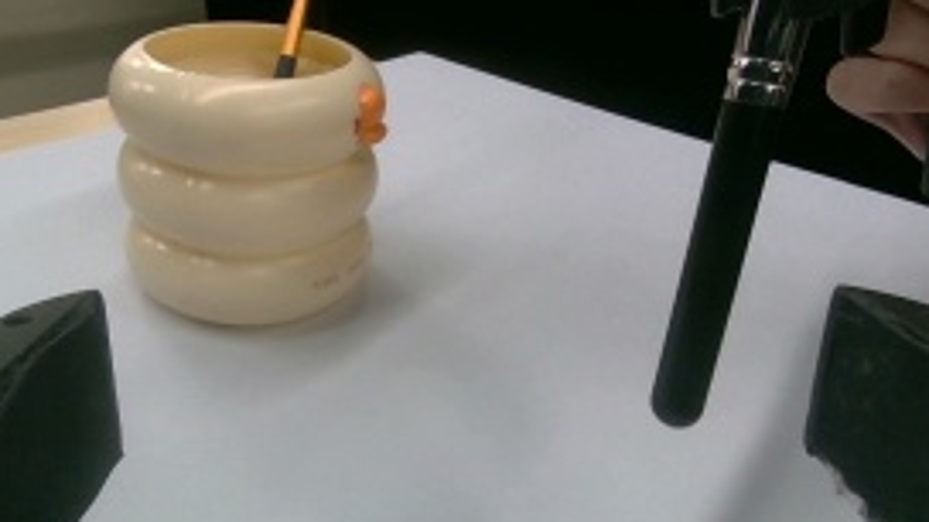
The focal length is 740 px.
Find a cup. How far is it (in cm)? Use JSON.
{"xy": [247, 158], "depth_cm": 25.2}
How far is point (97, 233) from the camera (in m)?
0.348
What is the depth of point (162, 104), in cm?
24.9
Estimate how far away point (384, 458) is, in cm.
24.1
